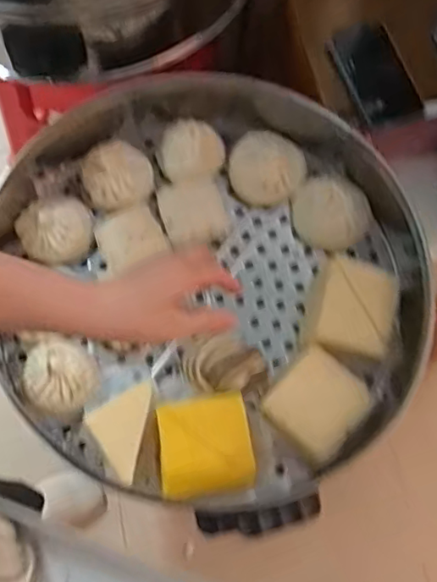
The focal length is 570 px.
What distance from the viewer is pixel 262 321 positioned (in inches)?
28.66

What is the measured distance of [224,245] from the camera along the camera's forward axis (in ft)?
2.46

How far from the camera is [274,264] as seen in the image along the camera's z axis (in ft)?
2.46

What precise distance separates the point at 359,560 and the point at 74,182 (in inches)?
52.08

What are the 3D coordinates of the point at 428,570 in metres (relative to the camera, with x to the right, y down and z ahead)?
(0.537, 0.720, 1.490)

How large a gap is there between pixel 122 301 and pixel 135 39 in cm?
46.0

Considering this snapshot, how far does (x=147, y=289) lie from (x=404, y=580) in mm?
1401

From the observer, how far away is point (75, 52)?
67.4cm

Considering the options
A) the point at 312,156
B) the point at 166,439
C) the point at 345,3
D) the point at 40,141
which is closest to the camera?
the point at 166,439

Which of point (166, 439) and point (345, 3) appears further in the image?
point (345, 3)

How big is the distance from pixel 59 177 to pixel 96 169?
6.7cm

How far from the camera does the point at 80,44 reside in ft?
2.18

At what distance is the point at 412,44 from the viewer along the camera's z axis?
2.907 feet

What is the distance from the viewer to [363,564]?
1555 millimetres

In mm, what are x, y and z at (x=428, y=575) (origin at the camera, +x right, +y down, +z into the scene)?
(534, 728, 1480)

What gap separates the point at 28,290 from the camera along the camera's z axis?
38.6 cm

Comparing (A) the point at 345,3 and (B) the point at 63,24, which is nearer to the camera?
(B) the point at 63,24

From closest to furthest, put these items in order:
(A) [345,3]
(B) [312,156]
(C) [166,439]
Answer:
(C) [166,439] → (B) [312,156] → (A) [345,3]

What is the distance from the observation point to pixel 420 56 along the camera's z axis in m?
0.88

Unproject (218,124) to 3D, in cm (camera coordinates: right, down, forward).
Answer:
(-0.1, -23.2, 82.0)

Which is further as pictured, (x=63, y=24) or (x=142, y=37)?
(x=142, y=37)

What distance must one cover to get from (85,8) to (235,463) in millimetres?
516

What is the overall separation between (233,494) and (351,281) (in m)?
0.29
